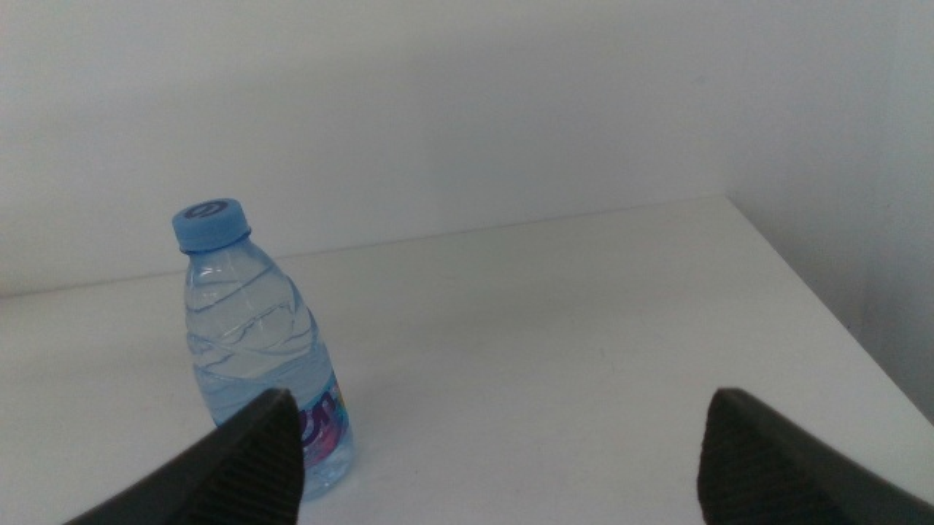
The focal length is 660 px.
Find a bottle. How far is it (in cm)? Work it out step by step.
Location: (257, 349)
Edges: (194, 375), (317, 326)
Apparent size = √((317 − 194)² + (375 − 326)²) = 132 px
Physical size ≈ 6.3 cm
Depth = focal length × physical size ÷ apparent size = 660 × 6.3 ÷ 132 = 31.5 cm
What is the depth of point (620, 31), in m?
0.554
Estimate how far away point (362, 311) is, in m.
0.537
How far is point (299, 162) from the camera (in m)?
0.609
